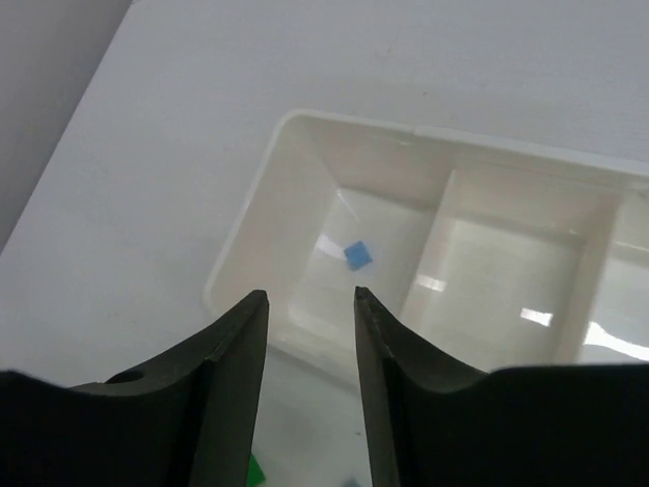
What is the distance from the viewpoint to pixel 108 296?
0.395m

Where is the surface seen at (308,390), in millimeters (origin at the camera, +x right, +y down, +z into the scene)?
(-11, 109, 301)

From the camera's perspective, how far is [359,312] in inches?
4.78

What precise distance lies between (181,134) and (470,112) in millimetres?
284

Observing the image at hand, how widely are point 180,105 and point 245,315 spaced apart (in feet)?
1.276

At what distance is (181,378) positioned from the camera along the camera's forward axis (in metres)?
0.071

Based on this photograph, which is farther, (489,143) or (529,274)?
(529,274)

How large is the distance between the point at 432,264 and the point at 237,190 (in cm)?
19.0

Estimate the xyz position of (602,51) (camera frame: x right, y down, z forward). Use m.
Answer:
(0.205, -0.141, 0.299)

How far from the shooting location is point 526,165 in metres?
0.210

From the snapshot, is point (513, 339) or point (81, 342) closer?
point (513, 339)

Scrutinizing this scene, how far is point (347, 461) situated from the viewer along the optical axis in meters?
0.278

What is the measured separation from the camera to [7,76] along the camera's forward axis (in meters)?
0.492

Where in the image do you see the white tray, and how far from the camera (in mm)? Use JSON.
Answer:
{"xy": [250, 252], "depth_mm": 267}

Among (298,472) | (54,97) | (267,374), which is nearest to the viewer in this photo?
(298,472)

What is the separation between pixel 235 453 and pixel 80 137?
1.650 ft

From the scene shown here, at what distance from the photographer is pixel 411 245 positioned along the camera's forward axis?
0.994 feet

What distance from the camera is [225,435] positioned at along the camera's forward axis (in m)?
0.087
